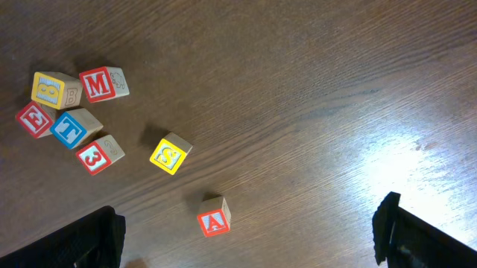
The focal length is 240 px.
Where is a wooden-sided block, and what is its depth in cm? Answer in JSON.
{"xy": [77, 123], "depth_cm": 25.1}
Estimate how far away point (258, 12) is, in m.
0.25
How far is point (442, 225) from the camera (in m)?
0.30
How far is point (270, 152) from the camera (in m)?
0.28
